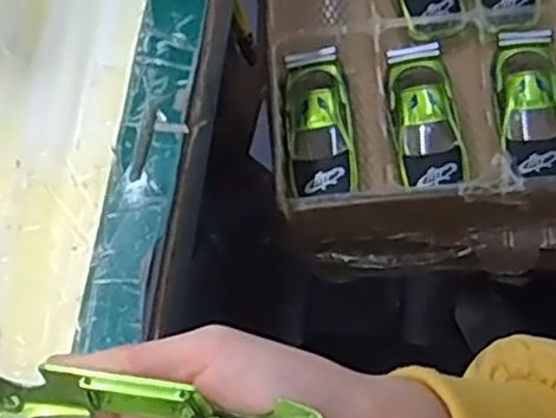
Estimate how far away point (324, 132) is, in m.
0.58
